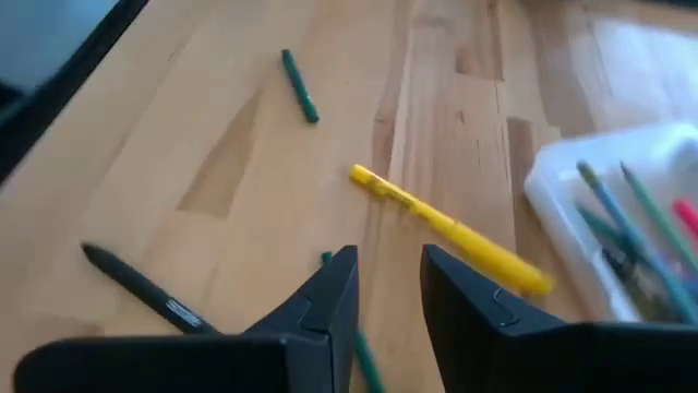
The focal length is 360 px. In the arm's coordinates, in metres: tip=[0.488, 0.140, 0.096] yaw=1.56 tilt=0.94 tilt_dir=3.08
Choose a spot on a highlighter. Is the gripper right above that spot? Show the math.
Highlighter: at (447, 228)
Where the gripper would land: (360, 329)
Gap right in the picture ≈ 0.051 m
Gap up in the picture ≈ 0.058 m
Picture right, in the arm's axes = (cos(yaw), sin(yaw)) = (cos(1.56), sin(1.56)) = (0.011, 1.000)
Picture up, in the arm's axes = (-sin(yaw), cos(yaw)) = (-1.000, 0.011)
Move = gap right × picture right + gap up × picture up = 0.051 × (0.011, 1.000) + 0.058 × (-1.000, 0.011) = (-0.057, 0.052) m
Target = tip + move = (0.488, 0.140) + (-0.057, 0.052) = (0.431, 0.192) m
Distance to move = √((-0.057)² + 0.052²) = 0.077 m
Lined up (within 0.02 m)? 0.077 ≥ 0.02, so no
